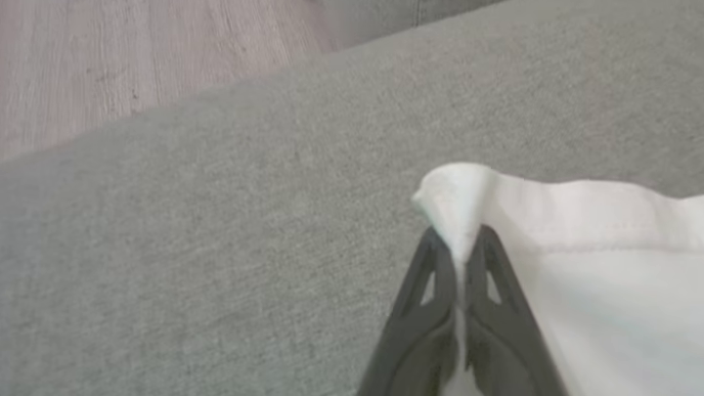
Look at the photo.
Q: For this image, determine the depth of point column 606, row 243.
A: 11.9 cm
Q: Less than 30 cm from the camera: is that where point column 658, row 292 is? Return a boolean.
A: True
Q: Of point column 668, row 186 and point column 116, row 161, which sits deeper in the scene?
A: Point column 116, row 161
